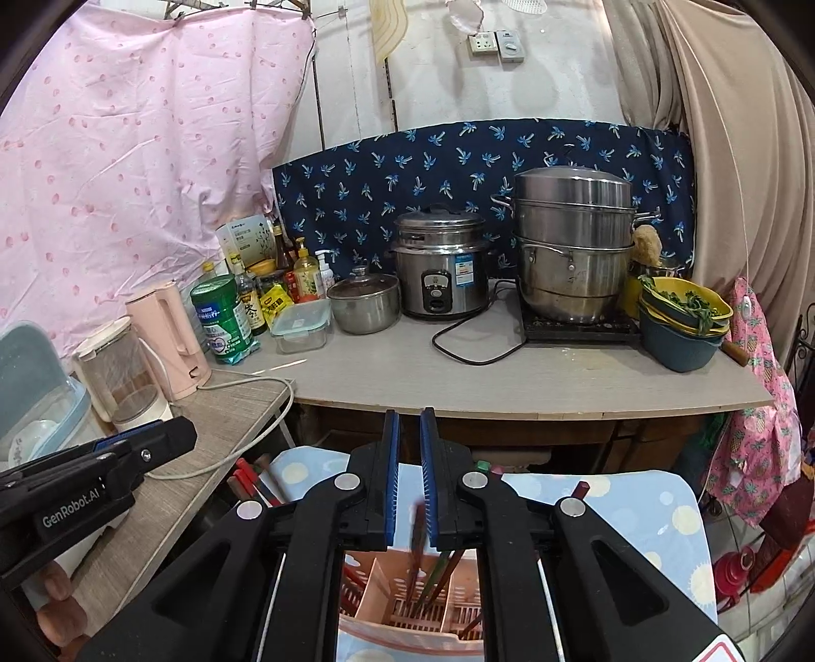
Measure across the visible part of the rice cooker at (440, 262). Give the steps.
Physical span ≈ 22.1 cm
Edge pixels: (396, 261), (485, 263)
Apparent span = √((485 - 396)² + (263 - 261)²) = 89 px
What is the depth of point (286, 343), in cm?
71.9
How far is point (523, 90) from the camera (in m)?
0.742
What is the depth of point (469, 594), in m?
0.218
